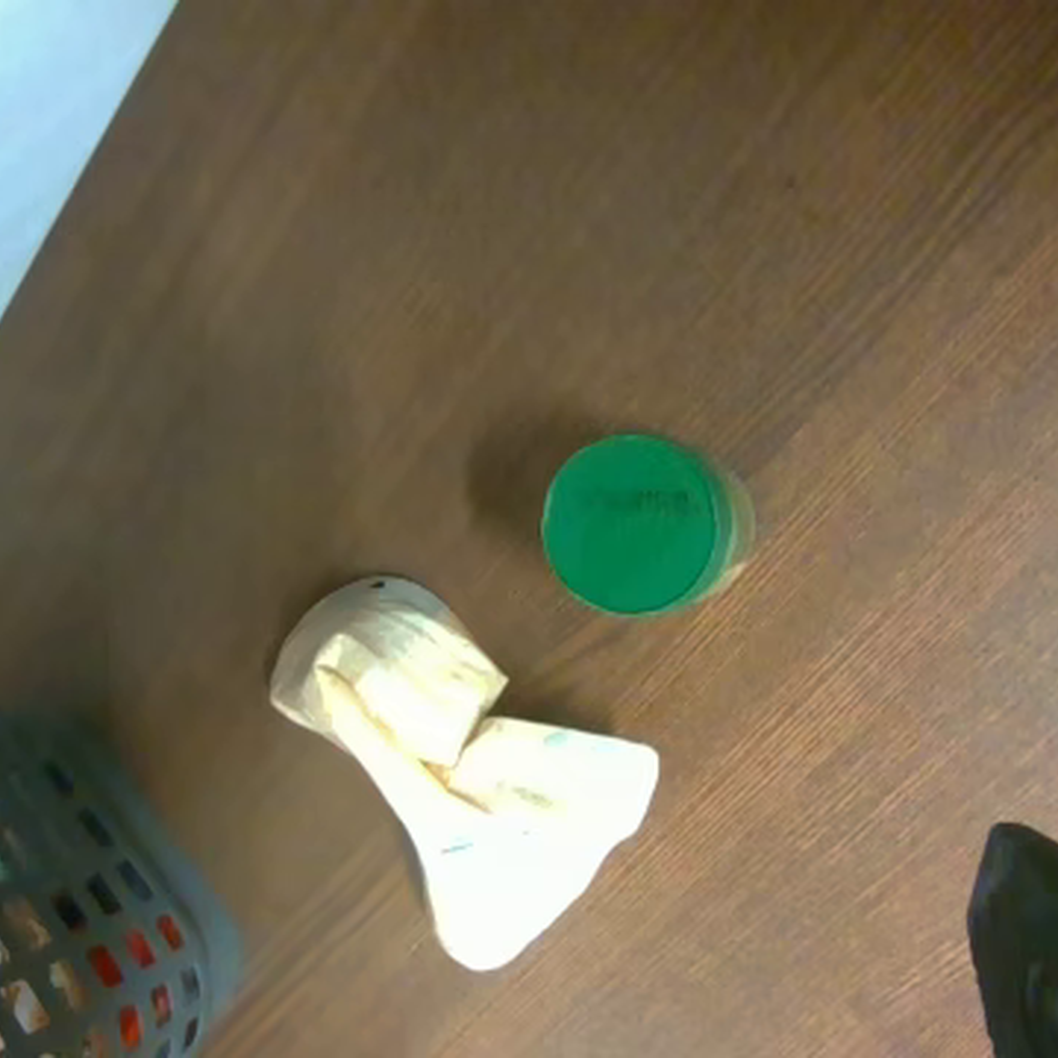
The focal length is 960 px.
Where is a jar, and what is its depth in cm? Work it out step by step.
Position in the image: (642, 527)
Edge pixels: (648, 436), (648, 615)
Apparent size = 615 - 436 = 179 px
True size ≈ 6.4 cm
Distance = focal length × true size / apparent size = 960 × 6.4 / 179 = 34.3 cm
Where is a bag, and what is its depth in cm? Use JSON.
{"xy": [474, 792], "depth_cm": 39.8}
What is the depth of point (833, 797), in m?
0.396
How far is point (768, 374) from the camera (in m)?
0.406
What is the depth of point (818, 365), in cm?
39.8
